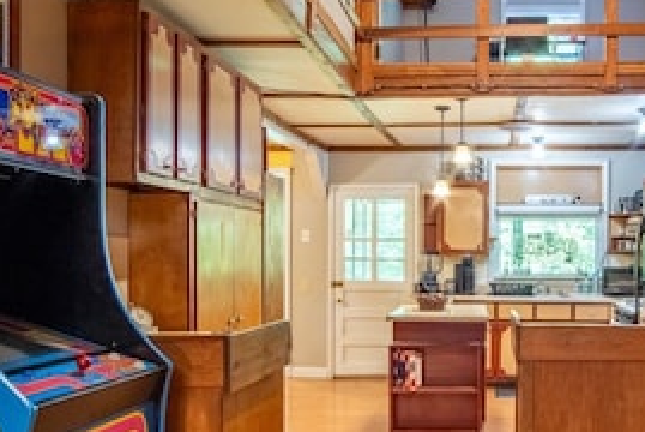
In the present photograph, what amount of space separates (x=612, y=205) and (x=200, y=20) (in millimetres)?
5034

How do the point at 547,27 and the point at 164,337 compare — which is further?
the point at 547,27

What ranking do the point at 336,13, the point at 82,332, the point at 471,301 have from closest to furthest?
the point at 82,332 → the point at 336,13 → the point at 471,301

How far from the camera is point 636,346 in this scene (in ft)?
8.29

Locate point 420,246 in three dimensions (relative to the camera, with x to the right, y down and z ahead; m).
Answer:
(1.06, 0.32, 7.42)

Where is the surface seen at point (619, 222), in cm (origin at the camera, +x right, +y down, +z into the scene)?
(311, 5, 696)

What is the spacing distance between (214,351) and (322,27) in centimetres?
221

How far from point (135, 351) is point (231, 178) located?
6.05 ft

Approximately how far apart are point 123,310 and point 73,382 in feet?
1.27

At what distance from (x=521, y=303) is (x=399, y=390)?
234 centimetres

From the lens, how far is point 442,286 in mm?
6924

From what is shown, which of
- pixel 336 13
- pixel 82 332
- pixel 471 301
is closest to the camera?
pixel 82 332

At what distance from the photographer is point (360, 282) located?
745 cm

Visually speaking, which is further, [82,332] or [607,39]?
[607,39]

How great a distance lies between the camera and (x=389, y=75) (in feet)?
16.6

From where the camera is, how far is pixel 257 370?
8.43ft

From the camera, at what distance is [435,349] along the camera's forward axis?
4.79m

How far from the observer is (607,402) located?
2562mm

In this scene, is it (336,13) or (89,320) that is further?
(336,13)

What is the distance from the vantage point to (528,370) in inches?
105

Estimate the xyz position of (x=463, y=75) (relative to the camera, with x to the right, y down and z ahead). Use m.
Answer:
(1.00, -0.97, 4.89)

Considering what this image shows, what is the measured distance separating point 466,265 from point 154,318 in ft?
14.4

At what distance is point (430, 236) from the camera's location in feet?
24.2
